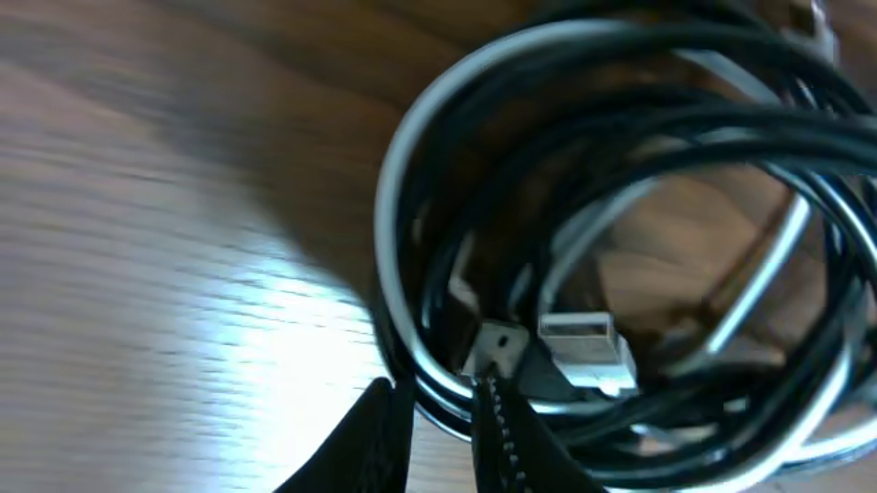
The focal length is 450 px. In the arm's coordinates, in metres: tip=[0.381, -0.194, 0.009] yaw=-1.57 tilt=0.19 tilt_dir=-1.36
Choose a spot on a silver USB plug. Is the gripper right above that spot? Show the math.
Silver USB plug: at (588, 344)
Spot straight below the gripper: (431, 381)
Gap right in the image ≈ 0.034 m
Gap up in the image ≈ 0.010 m
Image right, in the arm's axes = (cos(yaw), sin(yaw)) = (cos(-1.57), sin(-1.57)) = (0.001, -1.000)
Image up, in the arm's axes = (-sin(yaw), cos(yaw)) = (1.000, 0.001)
Move = gap right × image right + gap up × image up = 0.034 × (0.001, -1.000) + 0.010 × (1.000, 0.001) = (0.010, -0.034) m
New position = tip + move = (0.381, -0.194) + (0.010, -0.034) = (0.391, -0.228) m
Length of the move = √(0.010² + (-0.034)²) = 0.035 m
Lined up (within 0.02 m)? 0.035 ≥ 0.02, so no
